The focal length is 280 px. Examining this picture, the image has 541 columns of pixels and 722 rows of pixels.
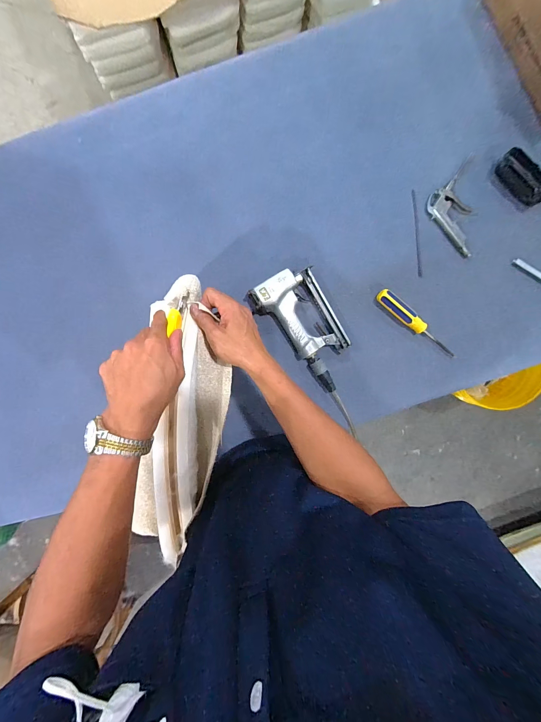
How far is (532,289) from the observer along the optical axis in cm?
57.9

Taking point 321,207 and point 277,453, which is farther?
point 321,207

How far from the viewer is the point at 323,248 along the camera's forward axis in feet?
1.913

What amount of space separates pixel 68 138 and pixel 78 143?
0.066ft

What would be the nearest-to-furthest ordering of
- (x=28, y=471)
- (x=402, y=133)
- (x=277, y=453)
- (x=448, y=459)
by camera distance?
(x=277, y=453) → (x=402, y=133) → (x=28, y=471) → (x=448, y=459)

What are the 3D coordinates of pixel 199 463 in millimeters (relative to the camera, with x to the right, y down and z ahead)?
(-112, 160, 445)

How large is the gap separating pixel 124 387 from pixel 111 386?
1.8cm

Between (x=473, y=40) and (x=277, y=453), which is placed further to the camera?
(x=473, y=40)

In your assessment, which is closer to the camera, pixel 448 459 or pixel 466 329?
pixel 466 329

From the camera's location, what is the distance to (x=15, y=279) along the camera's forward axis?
0.581 meters

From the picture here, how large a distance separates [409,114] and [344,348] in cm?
46.1

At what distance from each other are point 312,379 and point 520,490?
53.24 inches

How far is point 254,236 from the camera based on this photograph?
57.8cm

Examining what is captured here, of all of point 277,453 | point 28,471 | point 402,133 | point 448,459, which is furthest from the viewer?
point 448,459

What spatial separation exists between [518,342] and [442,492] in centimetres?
101.1

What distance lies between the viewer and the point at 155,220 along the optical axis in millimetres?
584

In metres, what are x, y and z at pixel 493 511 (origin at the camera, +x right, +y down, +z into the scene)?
(1.031, 0.696, 1.318)

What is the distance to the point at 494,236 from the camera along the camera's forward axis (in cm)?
56.1

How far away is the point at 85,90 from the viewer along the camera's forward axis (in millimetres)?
1313

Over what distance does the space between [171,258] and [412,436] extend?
1299 mm

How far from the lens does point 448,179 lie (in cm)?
55.9

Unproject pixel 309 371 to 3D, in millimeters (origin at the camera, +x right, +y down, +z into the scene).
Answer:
(81, 23, 593)

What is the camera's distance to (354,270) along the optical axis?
1.931 feet
